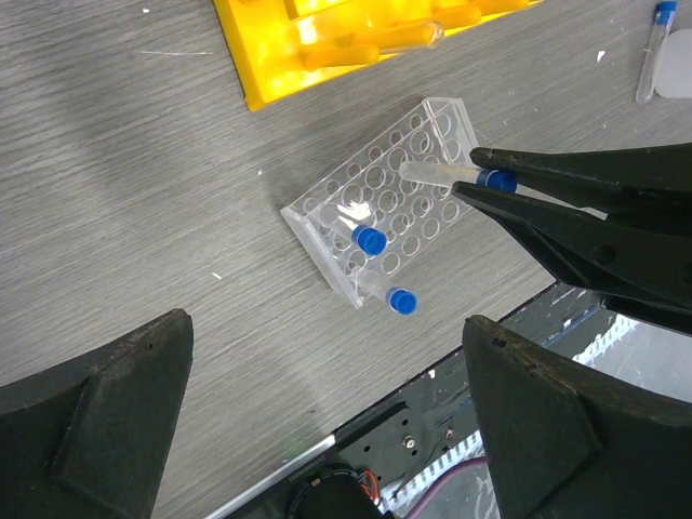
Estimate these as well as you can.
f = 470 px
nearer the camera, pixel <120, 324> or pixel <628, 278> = Pixel <628, 278>
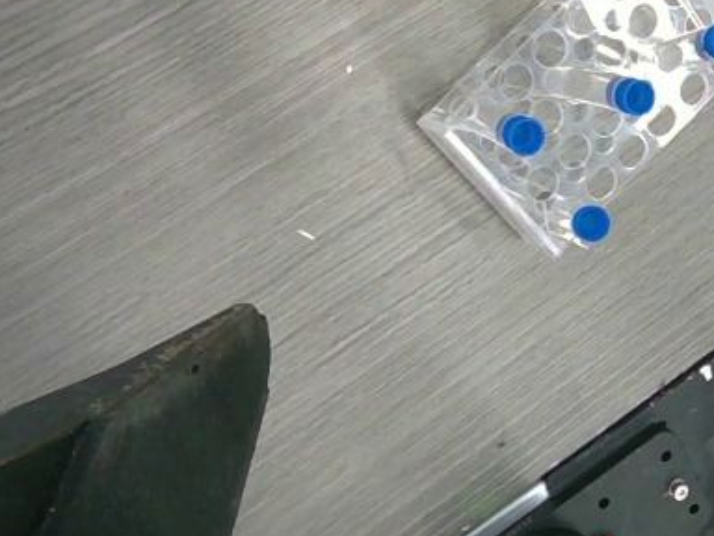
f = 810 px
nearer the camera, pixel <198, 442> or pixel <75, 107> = Pixel <198, 442>
